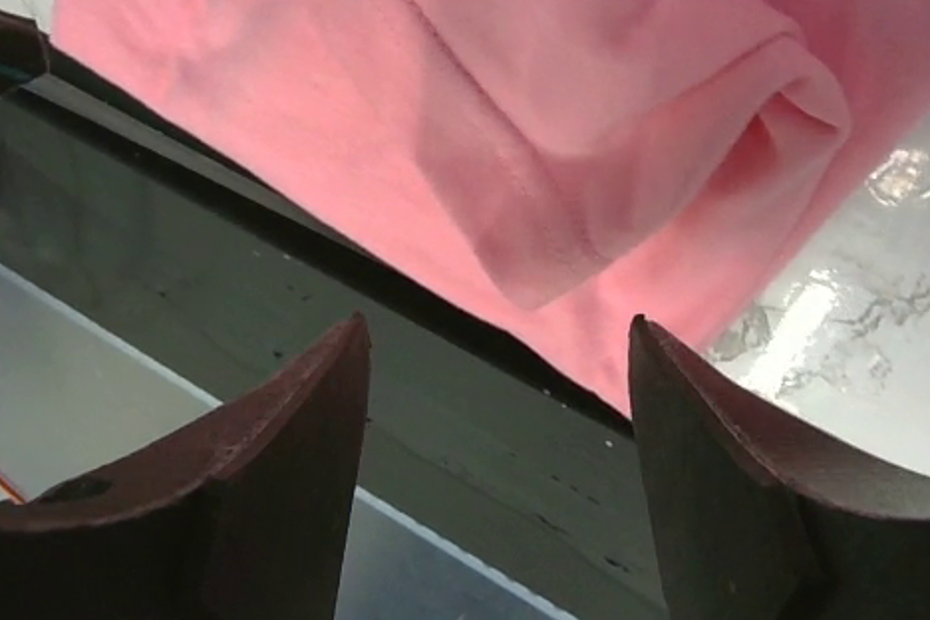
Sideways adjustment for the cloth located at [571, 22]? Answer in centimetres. right by 1.3 centimeters
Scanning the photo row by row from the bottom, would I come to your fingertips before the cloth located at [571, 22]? yes
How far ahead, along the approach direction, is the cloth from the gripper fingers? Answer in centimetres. approximately 3.3 centimeters
